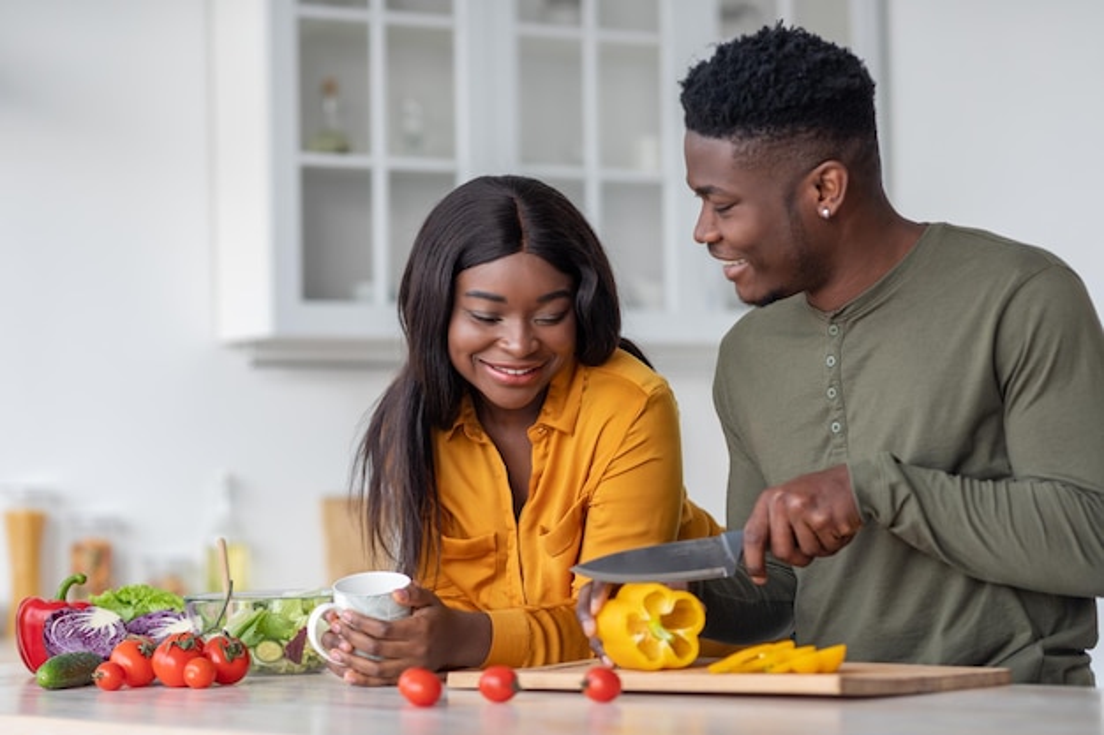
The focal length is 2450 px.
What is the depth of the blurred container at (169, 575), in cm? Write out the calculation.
Opposite edges: (145, 575), (196, 575)
True size ≈ 8.6 cm
Size in pixels = 196 - 145 = 51 px
Distance = focal length * true size / size in pixels = 2450 * 8.6 / 51 = 413.1 cm
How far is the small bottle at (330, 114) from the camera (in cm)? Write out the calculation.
Opposite edges: (326, 77), (341, 153)
True size ≈ 13.1 cm
Size in pixels = sqrt((341 - 326)^2 + (153 - 77)^2) = 77 px
Distance = focal length * true size / size in pixels = 2450 * 13.1 / 77 = 416.8 cm
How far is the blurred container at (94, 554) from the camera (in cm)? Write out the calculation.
Opposite edges: (98, 511), (93, 595)
True size ≈ 14.0 cm
Size in pixels = sqrt((98 - 93)^2 + (595 - 511)^2) = 84 px
Distance = focal length * true size / size in pixels = 2450 * 14.0 / 84 = 408.3 cm
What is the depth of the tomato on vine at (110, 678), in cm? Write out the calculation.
Opposite edges: (92, 676), (125, 676)
True size ≈ 2.9 cm
Size in pixels = 125 - 92 = 33 px
Distance = focal length * true size / size in pixels = 2450 * 2.9 / 33 = 215.3 cm
